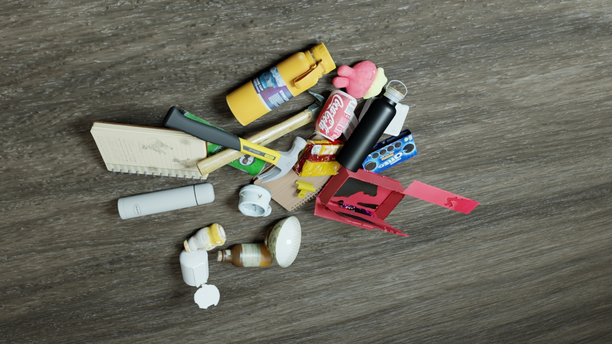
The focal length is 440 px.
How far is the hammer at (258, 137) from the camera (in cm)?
97.4
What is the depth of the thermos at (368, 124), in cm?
102.5
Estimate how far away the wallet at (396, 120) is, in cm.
107.8
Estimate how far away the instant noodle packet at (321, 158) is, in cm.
106.5
